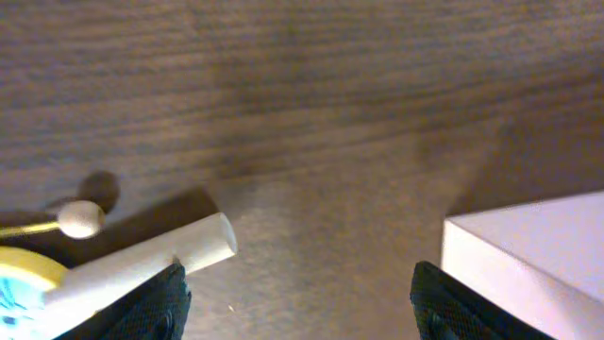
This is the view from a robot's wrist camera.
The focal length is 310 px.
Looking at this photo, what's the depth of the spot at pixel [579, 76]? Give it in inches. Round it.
5 inches.
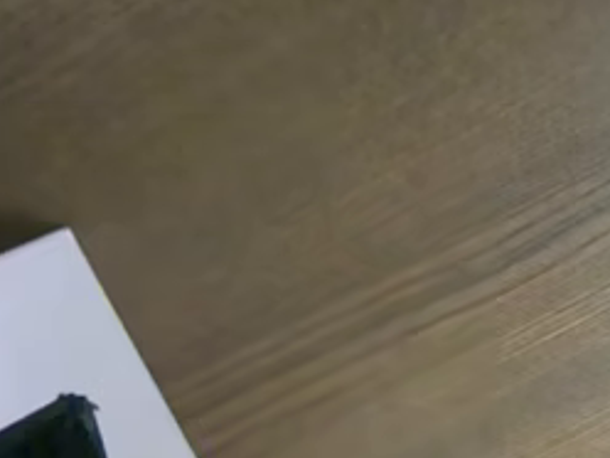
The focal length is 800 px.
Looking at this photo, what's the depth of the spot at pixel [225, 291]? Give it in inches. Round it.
14 inches.
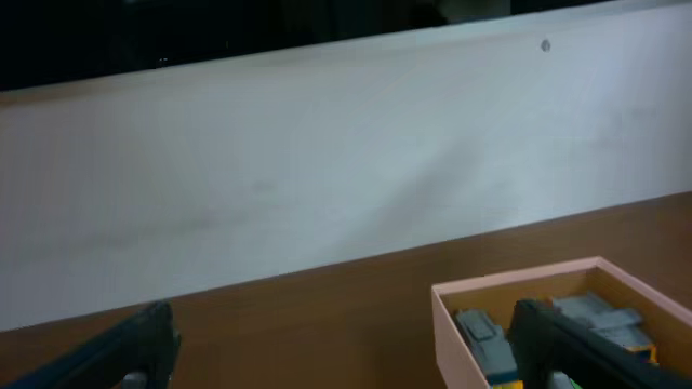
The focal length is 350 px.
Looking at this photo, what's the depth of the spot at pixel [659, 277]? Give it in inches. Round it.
19 inches.
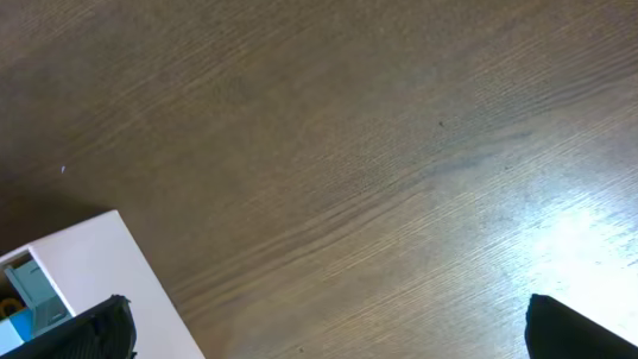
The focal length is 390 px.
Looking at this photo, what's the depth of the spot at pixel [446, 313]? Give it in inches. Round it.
14 inches.
